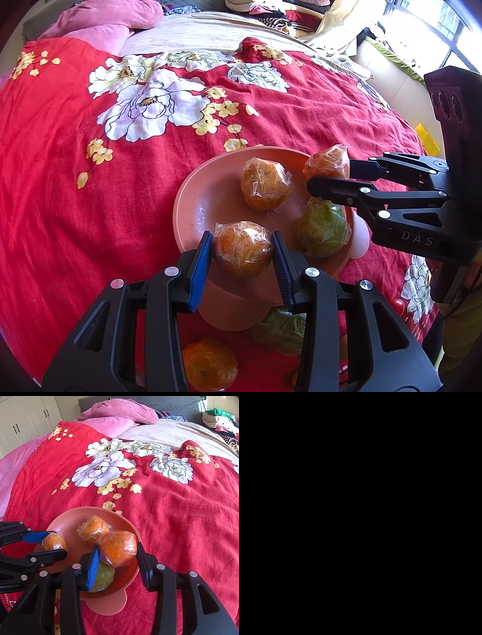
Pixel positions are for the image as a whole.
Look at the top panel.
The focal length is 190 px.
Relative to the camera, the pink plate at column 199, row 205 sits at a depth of 13.9 centimetres.
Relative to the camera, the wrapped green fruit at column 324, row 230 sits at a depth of 12.4 centimetres.
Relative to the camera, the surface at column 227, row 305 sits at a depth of 9.6 centimetres.
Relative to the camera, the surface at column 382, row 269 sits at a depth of 13.8 centimetres.
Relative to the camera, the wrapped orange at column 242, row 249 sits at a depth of 10.0 centimetres.
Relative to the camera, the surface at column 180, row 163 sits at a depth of 16.4 centimetres.
